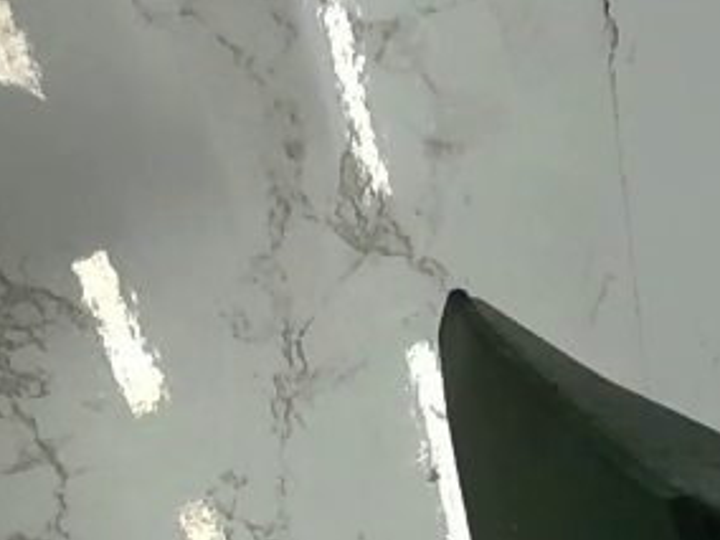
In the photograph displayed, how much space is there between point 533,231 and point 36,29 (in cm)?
12.5

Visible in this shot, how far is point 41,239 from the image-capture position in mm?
152

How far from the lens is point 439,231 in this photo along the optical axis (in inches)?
8.25

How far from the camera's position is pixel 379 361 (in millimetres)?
210

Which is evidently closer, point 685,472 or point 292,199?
point 685,472

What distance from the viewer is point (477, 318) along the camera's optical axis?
0.14 meters

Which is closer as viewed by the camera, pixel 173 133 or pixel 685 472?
pixel 685 472

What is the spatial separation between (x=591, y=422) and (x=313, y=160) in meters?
0.09

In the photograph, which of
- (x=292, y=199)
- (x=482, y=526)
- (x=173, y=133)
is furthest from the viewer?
(x=292, y=199)

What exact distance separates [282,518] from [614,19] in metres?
0.13

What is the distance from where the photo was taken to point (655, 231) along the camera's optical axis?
25.8cm

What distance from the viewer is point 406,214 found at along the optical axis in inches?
7.94

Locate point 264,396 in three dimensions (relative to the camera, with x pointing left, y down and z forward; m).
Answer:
(0.019, 0.024, 0.194)

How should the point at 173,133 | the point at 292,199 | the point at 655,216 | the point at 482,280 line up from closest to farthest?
the point at 173,133 < the point at 292,199 < the point at 482,280 < the point at 655,216

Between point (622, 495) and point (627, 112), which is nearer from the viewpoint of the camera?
point (622, 495)

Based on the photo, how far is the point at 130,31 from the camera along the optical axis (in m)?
0.15

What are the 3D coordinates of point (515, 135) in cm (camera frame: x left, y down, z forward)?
(-3.2, -2.8, 21.4)

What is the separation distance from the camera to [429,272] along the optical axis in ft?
0.69

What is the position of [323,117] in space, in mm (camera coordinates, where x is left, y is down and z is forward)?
(7, -28, 180)

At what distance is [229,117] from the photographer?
16.8 centimetres

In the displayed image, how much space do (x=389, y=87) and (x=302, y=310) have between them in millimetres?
45

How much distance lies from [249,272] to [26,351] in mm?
44
